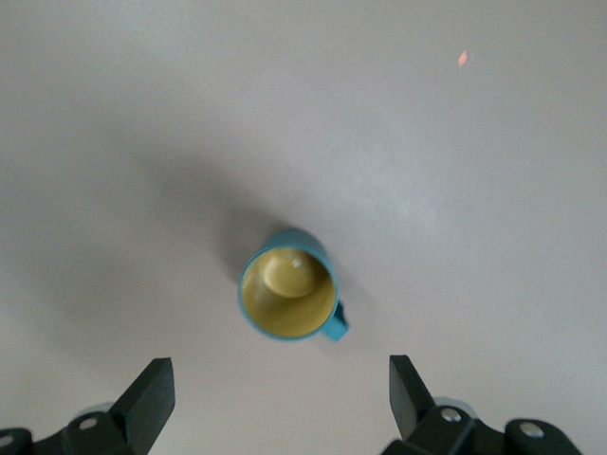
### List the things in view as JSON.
["mug", "gripper fingers", "pale surface", "small pinkish-orange mark"]

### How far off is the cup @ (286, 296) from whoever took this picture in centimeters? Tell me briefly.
Approximately 36.4 centimetres.

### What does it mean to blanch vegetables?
Boil briefly, then chill in ice water.

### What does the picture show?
A blue mug with a yellow inside sits on a plain pale surface, with two black gripper fingers at the bottom edge and a small pinkish-orange mark at the upper right.

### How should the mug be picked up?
Gently, by the handle or rim.

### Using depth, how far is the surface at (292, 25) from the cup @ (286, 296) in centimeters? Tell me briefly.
They're about 26.0 centimetres apart.

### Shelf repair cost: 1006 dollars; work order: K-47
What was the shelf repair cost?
The shelf repair cost was 1006 dollars.

